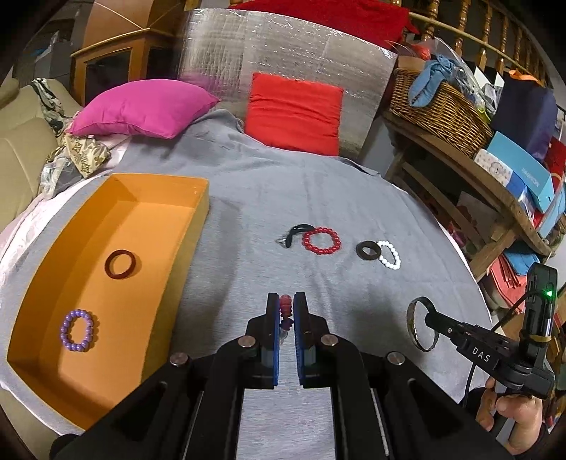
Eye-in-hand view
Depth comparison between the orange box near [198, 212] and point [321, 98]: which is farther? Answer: Point [321, 98]
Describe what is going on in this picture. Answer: Black robot grippers reach over a surface covered in grey cloth, with beaded bracelets and dark rings lying on it and in an open tan box, and cushions and household clutter behind.
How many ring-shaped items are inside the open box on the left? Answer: There are two ring-shaped items in the box.
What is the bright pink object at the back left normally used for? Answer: It is a cushion, normally used for resting or leaning on comfortably.
